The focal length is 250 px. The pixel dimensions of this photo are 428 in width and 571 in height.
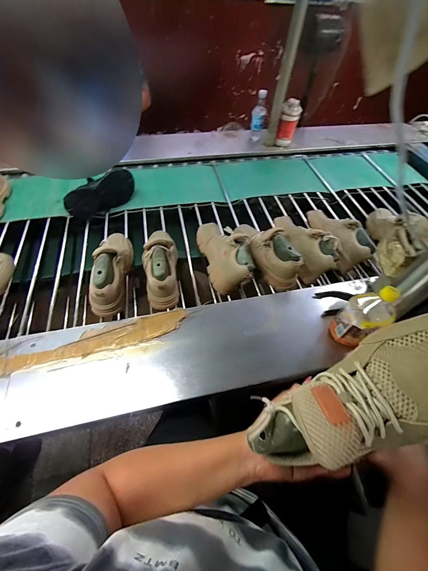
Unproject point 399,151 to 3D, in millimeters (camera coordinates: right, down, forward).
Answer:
(1110, -803, 1509)

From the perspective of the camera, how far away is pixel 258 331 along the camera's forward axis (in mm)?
693

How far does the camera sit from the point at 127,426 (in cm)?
121.4

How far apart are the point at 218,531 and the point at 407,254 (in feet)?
2.215

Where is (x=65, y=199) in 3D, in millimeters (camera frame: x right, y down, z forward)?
(-539, -312, 918)

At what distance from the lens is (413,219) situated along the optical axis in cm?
64.6

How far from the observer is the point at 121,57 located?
1.403 metres

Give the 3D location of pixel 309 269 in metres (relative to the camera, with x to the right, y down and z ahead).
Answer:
(0.315, -0.054, 0.834)

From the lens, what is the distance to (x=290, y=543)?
0.394m

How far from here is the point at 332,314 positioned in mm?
715

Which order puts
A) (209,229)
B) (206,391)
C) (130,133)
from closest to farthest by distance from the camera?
1. (206,391)
2. (209,229)
3. (130,133)

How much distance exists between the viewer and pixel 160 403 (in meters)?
0.577

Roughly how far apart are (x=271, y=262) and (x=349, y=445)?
24.77 inches

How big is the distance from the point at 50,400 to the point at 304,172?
1.415 meters

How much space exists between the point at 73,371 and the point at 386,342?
650 mm

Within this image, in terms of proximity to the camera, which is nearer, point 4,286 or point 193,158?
point 4,286

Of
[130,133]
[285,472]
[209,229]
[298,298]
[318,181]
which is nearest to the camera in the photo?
[285,472]

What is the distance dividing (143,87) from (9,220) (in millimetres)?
1113

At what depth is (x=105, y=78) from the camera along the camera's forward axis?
1431mm

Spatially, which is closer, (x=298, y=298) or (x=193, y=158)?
(x=298, y=298)

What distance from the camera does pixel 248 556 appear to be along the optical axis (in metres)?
0.301

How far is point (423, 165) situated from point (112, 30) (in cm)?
195.0

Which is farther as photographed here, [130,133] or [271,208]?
[130,133]
